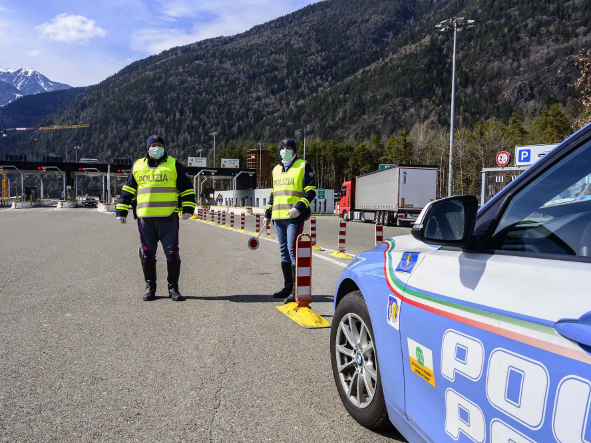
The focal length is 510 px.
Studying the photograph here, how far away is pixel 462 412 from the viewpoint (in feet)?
5.89

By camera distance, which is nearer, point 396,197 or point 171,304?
point 171,304

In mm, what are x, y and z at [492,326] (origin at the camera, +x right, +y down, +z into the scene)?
(646, 347, 1654)

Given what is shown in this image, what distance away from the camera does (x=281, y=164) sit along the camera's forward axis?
677 centimetres

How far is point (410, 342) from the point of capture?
7.23 feet

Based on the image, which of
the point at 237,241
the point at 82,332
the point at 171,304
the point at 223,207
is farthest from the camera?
the point at 223,207

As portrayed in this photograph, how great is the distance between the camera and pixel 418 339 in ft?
7.00

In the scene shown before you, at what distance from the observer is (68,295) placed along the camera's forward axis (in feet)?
21.9

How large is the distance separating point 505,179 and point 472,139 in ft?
148

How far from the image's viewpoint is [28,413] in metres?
3.02

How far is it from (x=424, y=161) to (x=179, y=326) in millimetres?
77831

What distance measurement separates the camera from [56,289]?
7154mm

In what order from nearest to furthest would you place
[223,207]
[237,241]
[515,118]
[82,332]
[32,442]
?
[32,442] < [82,332] < [237,241] < [223,207] < [515,118]

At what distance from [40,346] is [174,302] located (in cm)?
214

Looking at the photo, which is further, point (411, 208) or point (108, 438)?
point (411, 208)

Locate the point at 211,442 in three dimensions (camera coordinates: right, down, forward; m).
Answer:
(-0.44, 1.16, 2.66)

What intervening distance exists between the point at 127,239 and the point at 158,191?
1033 centimetres

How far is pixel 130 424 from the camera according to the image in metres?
2.88

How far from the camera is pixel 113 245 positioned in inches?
551

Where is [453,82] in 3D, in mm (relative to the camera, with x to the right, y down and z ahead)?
(8180, -7211, 26092)

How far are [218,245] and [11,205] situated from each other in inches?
2334

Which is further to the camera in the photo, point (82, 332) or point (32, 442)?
point (82, 332)

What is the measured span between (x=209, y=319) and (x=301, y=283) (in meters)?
1.07
